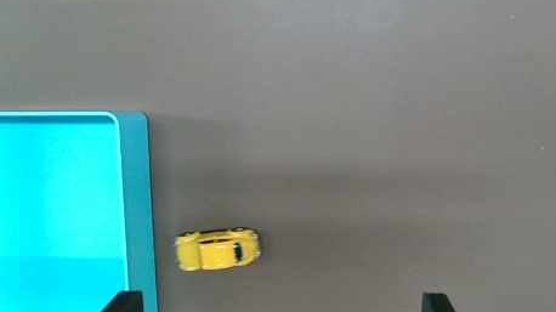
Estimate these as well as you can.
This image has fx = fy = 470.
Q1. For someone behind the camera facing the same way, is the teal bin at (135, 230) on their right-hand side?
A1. no

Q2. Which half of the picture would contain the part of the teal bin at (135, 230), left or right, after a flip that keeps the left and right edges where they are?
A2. left

